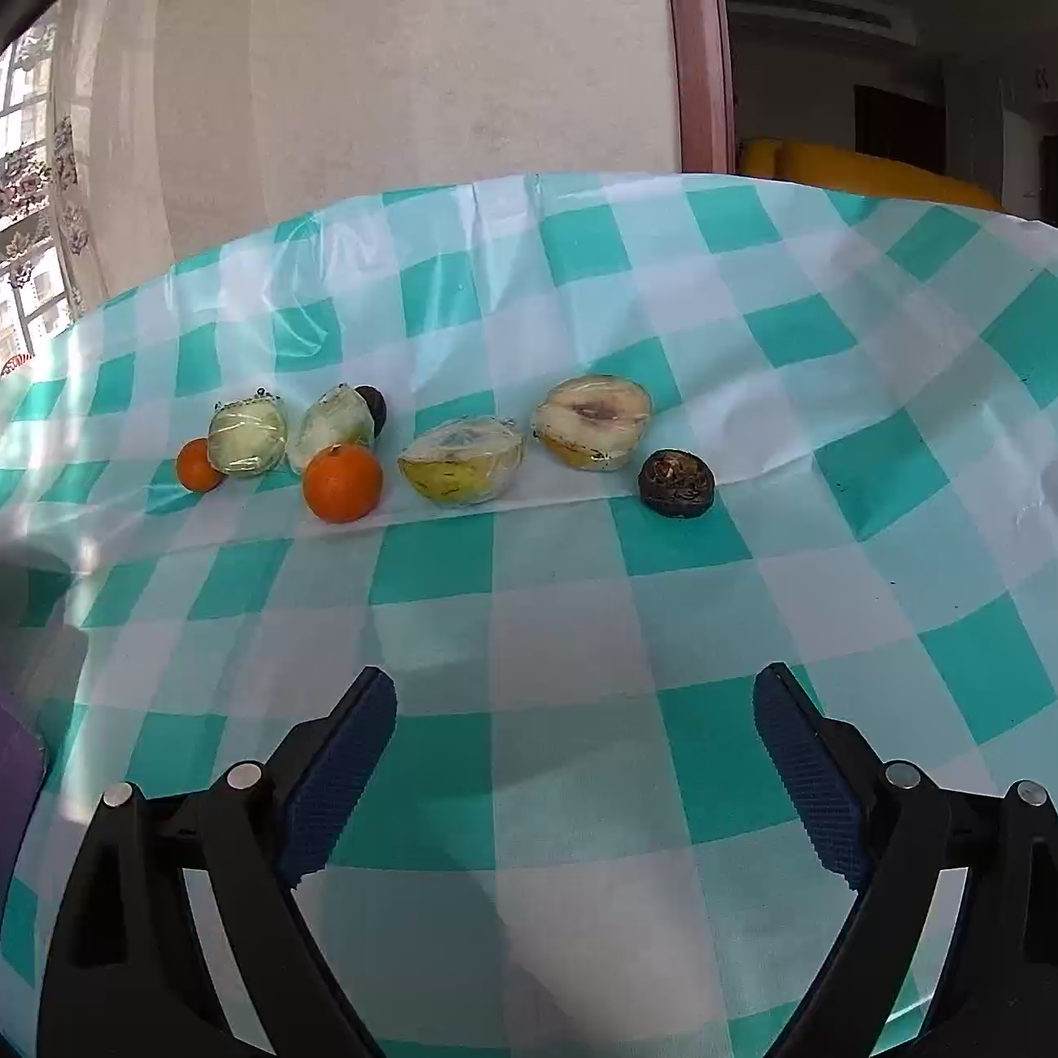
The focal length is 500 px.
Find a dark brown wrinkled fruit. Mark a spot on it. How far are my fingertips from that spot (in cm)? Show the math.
Where the fingertips would meet: at (581, 679), depth ≈ 12.9 cm
Dark brown wrinkled fruit: at (675, 483), depth ≈ 22.7 cm
Forward = object depth - fingertip depth = 22.7 - 12.9 = 9.8 cm
Right of the fingertips ≈ 4.4 cm
Down from the fingertips ≈ -6.3 cm
Distance = √(forward² + right² + down²) = √(9.8² + 4.4² + (-6.3)²) = 12.5 cm
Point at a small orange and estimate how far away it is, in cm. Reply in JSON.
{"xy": [340, 479], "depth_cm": 23.4}
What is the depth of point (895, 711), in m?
0.147
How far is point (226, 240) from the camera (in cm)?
61.9
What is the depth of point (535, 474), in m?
0.267
